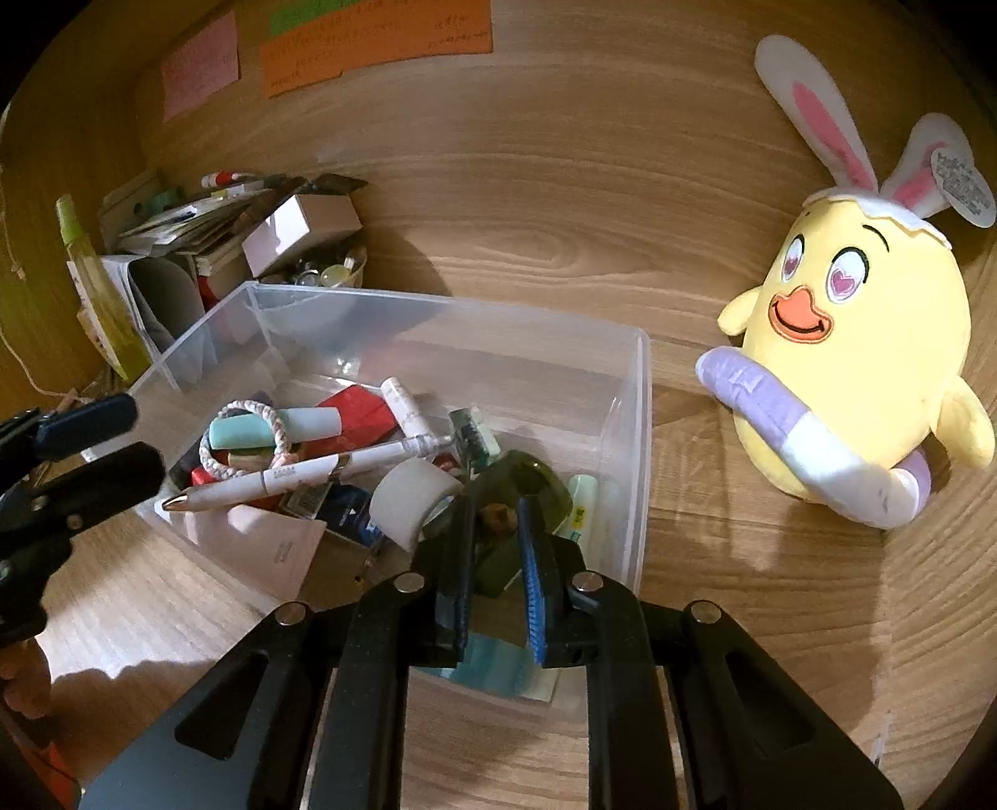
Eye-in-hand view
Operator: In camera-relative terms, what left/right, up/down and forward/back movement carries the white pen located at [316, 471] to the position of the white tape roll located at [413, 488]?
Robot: 4.4 cm right, 0.5 cm down, 0.3 cm back
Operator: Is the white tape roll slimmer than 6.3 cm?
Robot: yes
